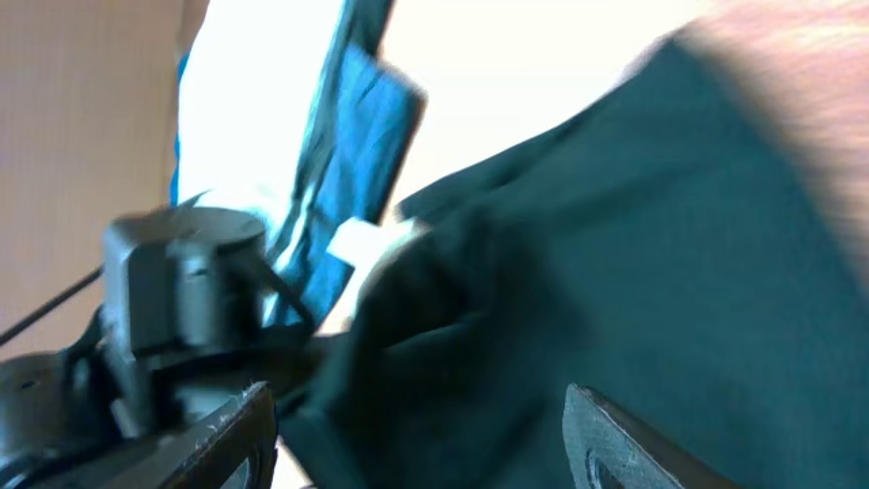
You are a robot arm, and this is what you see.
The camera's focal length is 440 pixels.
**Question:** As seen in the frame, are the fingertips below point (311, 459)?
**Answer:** no

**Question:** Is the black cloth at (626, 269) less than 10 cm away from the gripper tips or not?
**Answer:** no

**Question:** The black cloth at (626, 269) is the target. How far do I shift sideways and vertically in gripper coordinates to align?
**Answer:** 11.1 cm right and 4.6 cm down

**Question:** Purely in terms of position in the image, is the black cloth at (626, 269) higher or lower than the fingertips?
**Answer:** higher

